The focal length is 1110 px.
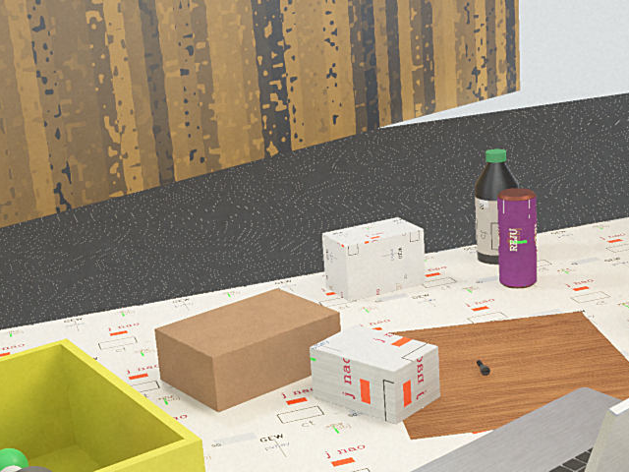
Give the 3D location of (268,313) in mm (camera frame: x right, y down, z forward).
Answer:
(-55, 94, 1348)

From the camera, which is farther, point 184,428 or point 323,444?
point 323,444

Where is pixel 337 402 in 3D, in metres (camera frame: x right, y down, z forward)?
(0.026, 0.187, 1.244)

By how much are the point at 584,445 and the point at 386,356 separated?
23.3 cm

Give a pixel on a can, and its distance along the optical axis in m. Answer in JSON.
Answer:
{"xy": [517, 238], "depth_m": 1.529}

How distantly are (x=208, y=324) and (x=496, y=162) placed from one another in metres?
0.54

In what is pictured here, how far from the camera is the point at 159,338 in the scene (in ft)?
4.34

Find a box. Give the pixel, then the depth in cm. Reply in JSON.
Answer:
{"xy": [243, 347], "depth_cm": 125.5}

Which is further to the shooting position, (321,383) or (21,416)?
(321,383)

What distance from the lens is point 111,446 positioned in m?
1.10

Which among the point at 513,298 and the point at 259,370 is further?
the point at 513,298

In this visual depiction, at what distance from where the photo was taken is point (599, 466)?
76.0 centimetres

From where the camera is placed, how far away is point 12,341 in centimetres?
150.3

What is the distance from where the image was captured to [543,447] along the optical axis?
1.10m

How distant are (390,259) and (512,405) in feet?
1.31

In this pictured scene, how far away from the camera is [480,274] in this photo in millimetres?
1621

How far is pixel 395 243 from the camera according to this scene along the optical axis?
5.128 ft

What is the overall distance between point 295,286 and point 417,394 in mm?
452

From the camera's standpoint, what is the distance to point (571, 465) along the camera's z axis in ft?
3.47
